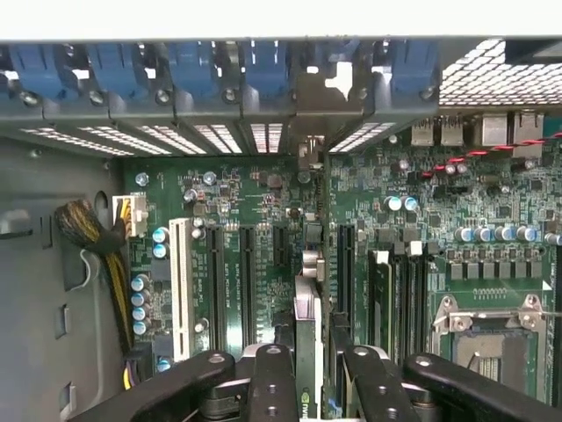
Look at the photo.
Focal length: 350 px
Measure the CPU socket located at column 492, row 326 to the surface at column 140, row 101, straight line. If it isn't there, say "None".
23.9 cm
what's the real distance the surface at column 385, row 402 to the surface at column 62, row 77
11.6 cm
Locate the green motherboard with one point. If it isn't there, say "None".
column 263, row 198
